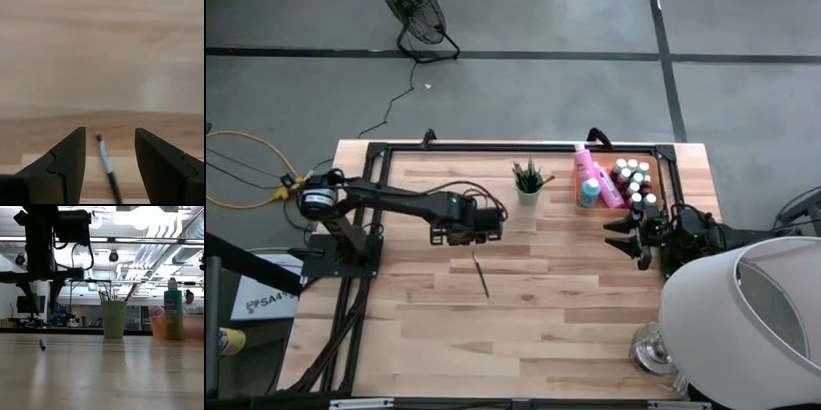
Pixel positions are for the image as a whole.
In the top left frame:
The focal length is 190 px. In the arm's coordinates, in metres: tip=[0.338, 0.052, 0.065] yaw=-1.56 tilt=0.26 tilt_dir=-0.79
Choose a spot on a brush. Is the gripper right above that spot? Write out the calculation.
Brush: pixel (106, 165)
Going straight down, the gripper lands at: (90, 114)
Offset right in the picture ≈ 0.015 m
Offset up in the picture ≈ -0.052 m
Picture right, in the arm's axes = (cos(yaw), sin(yaw)) = (cos(-1.56), sin(-1.56)) = (0.011, -1.000)
Picture up, in the arm's axes = (-sin(yaw), cos(yaw)) = (1.000, 0.011)
Move = offset right × picture right + offset up × picture up = 0.015 × (0.011, -1.000) + (-0.052) × (1.000, 0.011) = (-0.052, -0.016) m
Goal = tip + move = (0.338, 0.052) + (-0.052, -0.016) = (0.286, 0.036) m
Distance to move = √((-0.052)² + (-0.016)²) = 0.054 m
Lined up (within 0.02 m)? 0.054 ≥ 0.02, so no
